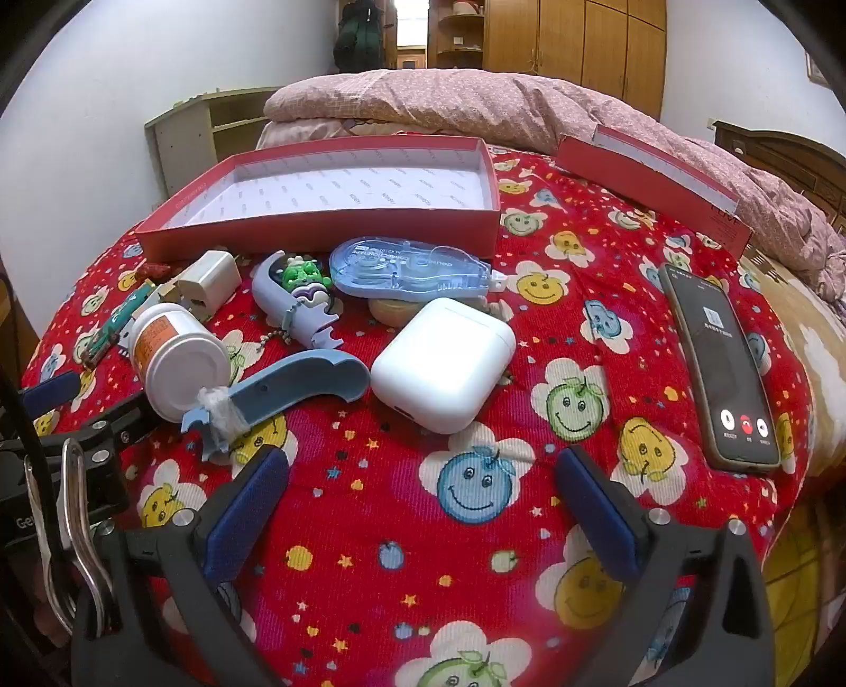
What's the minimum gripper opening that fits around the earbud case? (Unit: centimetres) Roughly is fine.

4

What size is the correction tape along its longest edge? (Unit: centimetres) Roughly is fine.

8

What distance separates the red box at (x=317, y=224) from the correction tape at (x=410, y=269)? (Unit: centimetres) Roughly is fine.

7

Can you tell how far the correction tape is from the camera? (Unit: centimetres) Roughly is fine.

15

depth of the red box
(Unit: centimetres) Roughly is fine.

17

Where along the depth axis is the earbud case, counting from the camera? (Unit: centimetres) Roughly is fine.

12

